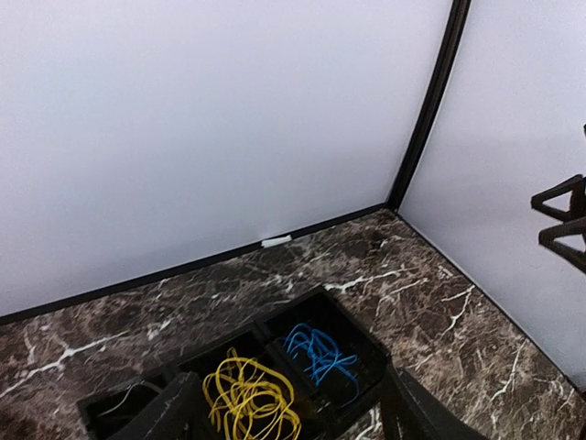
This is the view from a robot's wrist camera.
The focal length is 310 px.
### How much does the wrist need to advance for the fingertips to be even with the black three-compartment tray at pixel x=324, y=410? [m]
0.132 metres

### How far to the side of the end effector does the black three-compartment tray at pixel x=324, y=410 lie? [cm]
Right: 4.1 centimetres

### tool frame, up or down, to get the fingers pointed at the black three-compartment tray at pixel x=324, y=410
Down

